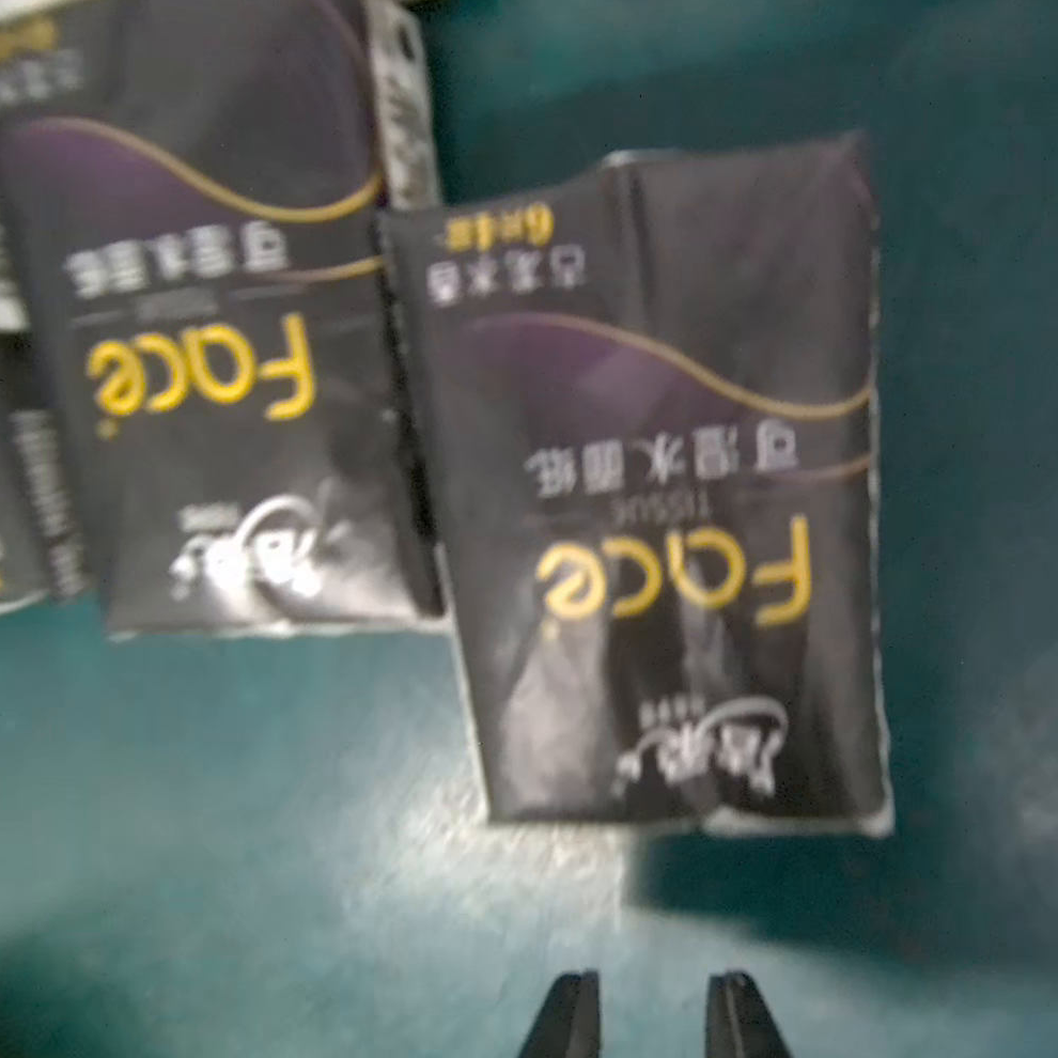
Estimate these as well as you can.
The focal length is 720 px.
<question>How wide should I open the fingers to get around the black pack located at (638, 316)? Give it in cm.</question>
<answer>About 4.5cm</answer>
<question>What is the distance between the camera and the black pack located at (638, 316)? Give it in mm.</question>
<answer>About 68mm</answer>
